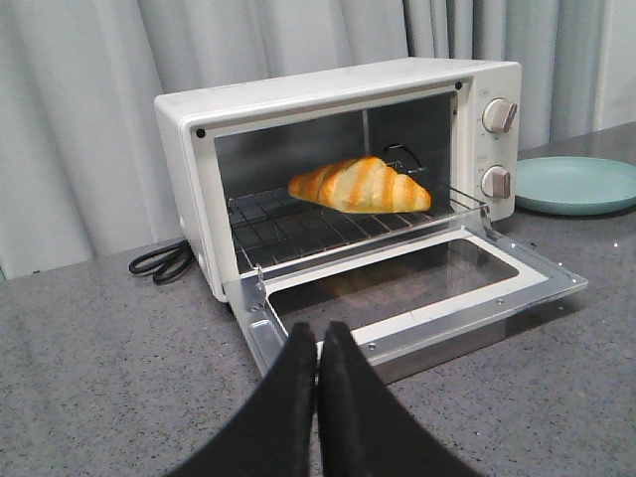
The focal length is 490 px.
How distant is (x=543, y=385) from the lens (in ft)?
1.187

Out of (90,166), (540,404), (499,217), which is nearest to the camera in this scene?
(540,404)

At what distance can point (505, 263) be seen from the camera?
467 millimetres

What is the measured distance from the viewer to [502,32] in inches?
32.97

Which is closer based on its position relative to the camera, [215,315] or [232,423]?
[232,423]

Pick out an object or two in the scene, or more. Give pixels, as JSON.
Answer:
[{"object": "black cable", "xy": [159, 264]}]

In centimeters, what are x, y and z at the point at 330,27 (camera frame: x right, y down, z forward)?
(1.6, -26.6, 68.4)

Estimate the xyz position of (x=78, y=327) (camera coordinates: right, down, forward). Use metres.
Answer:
(-0.247, 0.111, 0.506)

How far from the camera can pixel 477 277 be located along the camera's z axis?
503 mm

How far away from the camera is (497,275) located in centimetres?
48.4

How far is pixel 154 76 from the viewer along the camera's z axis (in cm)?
62.2

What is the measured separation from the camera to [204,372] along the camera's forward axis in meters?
0.417

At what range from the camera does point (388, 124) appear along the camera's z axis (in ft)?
2.162

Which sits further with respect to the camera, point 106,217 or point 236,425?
point 106,217

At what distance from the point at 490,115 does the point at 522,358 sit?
0.811 feet

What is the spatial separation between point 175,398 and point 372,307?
194 millimetres

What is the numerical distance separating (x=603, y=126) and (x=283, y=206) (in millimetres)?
736

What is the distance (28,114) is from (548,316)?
0.602 meters
